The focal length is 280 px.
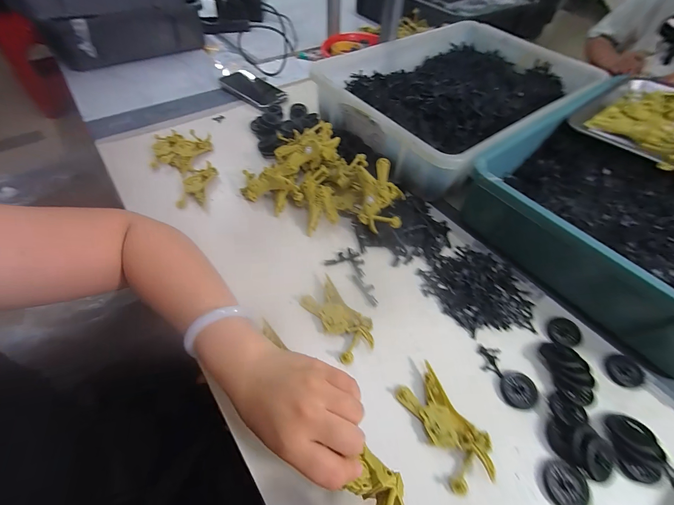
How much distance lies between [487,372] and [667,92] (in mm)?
607

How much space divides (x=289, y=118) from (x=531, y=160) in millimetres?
457

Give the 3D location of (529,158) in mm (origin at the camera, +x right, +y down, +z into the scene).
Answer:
(332, -163, 492)

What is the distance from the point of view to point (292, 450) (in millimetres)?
185

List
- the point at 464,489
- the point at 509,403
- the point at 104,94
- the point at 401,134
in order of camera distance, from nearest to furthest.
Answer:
the point at 464,489, the point at 509,403, the point at 401,134, the point at 104,94

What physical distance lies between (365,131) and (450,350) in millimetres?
373

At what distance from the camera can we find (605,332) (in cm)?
34.9

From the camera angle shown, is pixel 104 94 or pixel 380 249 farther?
pixel 104 94

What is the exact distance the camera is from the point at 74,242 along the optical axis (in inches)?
9.24

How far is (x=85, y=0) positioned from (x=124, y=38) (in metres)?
0.088

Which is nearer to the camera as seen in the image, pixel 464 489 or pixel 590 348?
pixel 464 489

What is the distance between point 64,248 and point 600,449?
49.7 centimetres

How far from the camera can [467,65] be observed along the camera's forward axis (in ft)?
2.138

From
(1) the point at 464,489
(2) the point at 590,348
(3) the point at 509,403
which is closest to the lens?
(1) the point at 464,489

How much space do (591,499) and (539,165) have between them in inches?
17.86

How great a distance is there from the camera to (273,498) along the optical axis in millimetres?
247

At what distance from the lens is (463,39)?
0.689 meters

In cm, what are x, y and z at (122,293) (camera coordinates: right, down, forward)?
(-33.9, 6.4, 45.0)

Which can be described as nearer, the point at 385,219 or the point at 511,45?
the point at 385,219

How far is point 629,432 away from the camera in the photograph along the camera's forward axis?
27.5cm

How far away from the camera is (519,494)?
256 millimetres

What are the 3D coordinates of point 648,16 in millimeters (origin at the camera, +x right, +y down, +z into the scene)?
(784, -595, 717)

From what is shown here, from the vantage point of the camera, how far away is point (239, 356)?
0.743 feet
